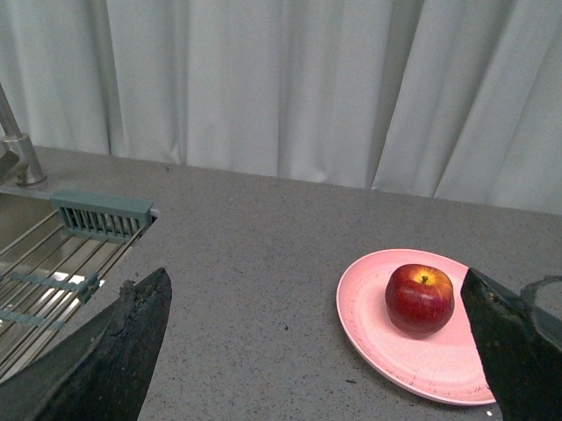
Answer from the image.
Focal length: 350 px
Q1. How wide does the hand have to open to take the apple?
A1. Something like 2.9 in.

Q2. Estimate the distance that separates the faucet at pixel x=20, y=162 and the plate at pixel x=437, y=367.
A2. About 30.7 in.

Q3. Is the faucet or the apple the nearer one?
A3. The apple, by the look of it.

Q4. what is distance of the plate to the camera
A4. It's roughly 15.4 in from the lens.

